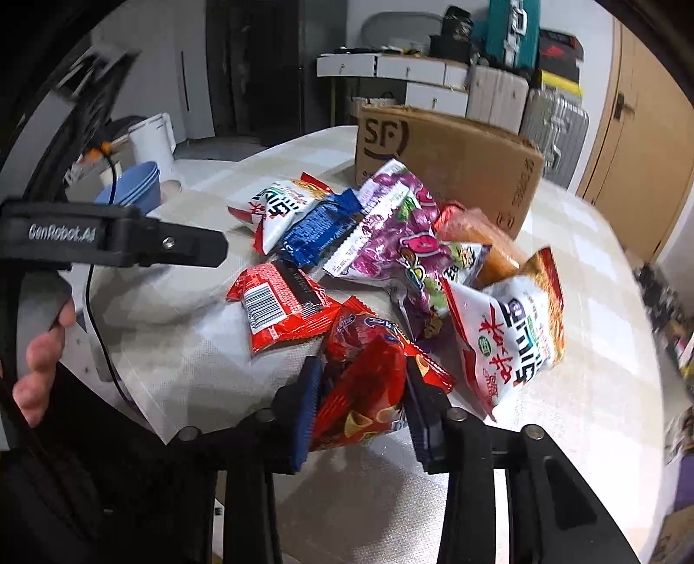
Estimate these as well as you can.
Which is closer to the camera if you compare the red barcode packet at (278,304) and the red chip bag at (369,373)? The red chip bag
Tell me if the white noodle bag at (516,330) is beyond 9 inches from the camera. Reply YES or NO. NO
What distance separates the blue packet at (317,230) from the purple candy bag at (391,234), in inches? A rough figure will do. 2 inches
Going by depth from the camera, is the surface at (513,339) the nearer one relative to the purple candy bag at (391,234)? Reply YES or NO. YES
